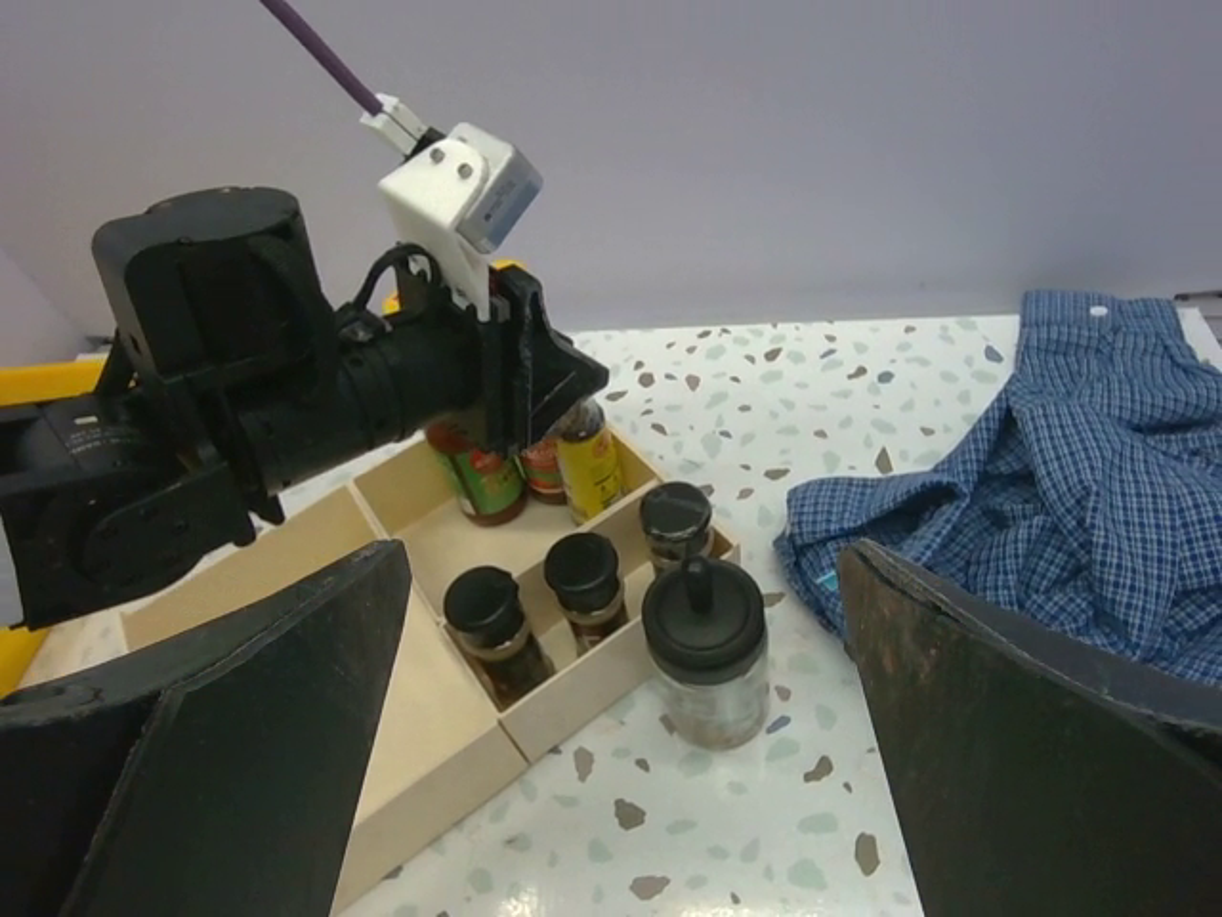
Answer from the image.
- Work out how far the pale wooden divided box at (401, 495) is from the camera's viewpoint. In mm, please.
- ~560 millimetres.
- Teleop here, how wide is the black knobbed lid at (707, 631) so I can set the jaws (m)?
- ~0.060 metres.
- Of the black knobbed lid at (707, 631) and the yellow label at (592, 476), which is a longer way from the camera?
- The yellow label.
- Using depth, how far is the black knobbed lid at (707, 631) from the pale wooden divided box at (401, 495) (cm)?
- ~28.9 centimetres.
